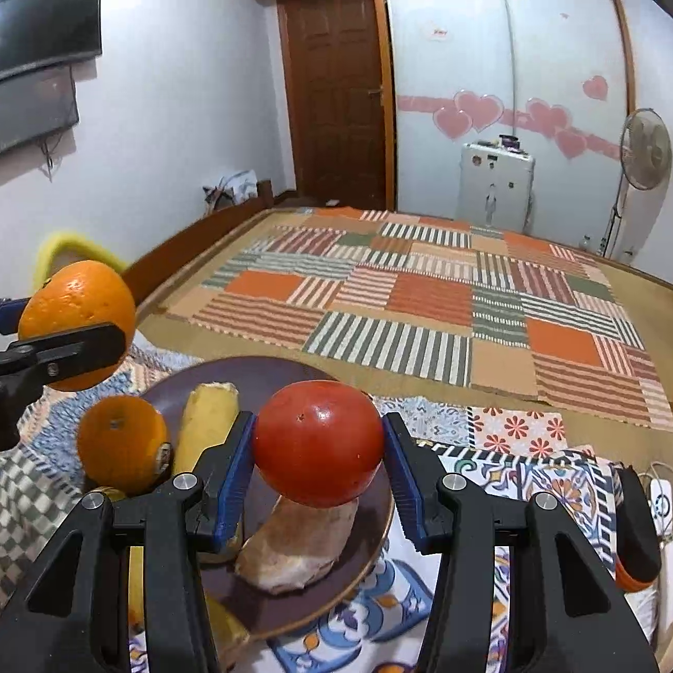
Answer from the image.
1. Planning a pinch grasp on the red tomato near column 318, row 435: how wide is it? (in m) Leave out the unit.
0.046
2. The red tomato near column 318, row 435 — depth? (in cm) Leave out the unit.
9.7
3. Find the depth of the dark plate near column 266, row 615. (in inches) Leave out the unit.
4.0
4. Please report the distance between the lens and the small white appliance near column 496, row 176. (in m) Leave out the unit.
1.152
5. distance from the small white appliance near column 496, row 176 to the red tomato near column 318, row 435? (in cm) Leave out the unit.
155.8
